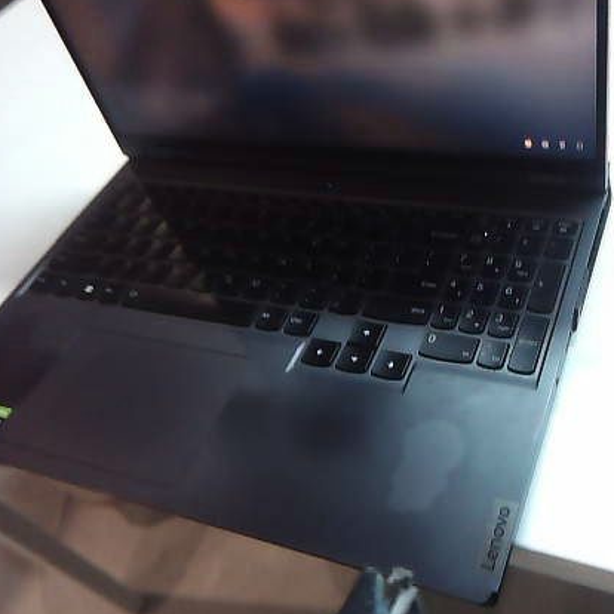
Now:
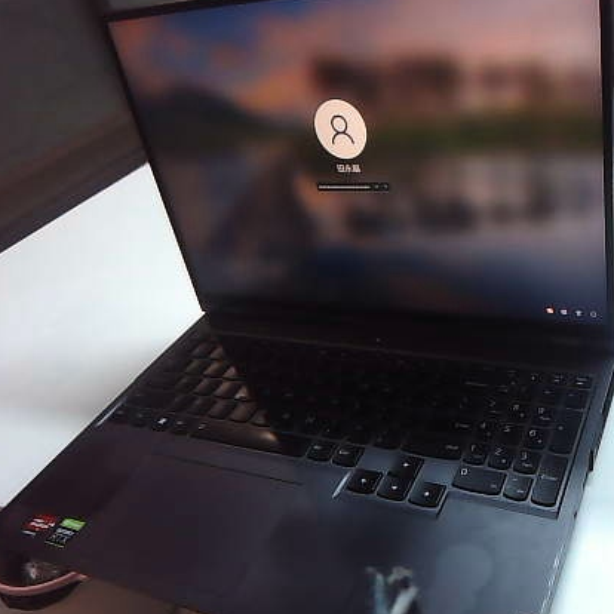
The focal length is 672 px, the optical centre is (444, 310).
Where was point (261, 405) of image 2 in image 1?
[199, 267]
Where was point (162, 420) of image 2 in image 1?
[89, 288]
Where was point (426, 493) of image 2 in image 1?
[390, 363]
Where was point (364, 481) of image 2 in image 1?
[320, 352]
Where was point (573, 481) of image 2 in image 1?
[554, 344]
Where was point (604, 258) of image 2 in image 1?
[594, 75]
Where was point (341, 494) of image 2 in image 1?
[296, 368]
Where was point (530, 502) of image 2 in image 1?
[506, 370]
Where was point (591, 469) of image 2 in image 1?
[574, 329]
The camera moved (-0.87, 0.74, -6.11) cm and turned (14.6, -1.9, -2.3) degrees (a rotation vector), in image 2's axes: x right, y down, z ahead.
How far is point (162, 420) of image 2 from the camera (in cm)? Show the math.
In image 1: (89, 288)
Lens distortion: small
With the camera's turn undone = (89, 288) rotated by (-14.6, 1.9, 2.3) degrees = (108, 447)
Shift in x = 108 − 162 = -54 px
Pixels from centre = 108 − 444 = -336 px
Depth = (focal length × move right − pixels from centre × move ahead) / shift = (672 × (-0.87) − (-336) × (-6.11)) / (-54) = (-584.64 − 2052.96) / (-54) = -2637.6 / (-54) = 48.8 cm
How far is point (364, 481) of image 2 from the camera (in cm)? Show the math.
In image 1: (320, 352)
Lens distortion: small
With the camera's turn undone = (320, 352) rotated by (-14.6, 1.9, 2.3) degrees = (332, 525)
Shift in y = 525 − 481 = 44 px
Pixels from centre = 525 − 310 = 215 px
Depth = (focal length × move down − pixels from centre × move ahead) / shift = (672 × 0.74 − 215 × (-6.11)) / 44 = (497.28 − (-1313.65)) / 44 = 1810.93 / 44 = 41.2 cm
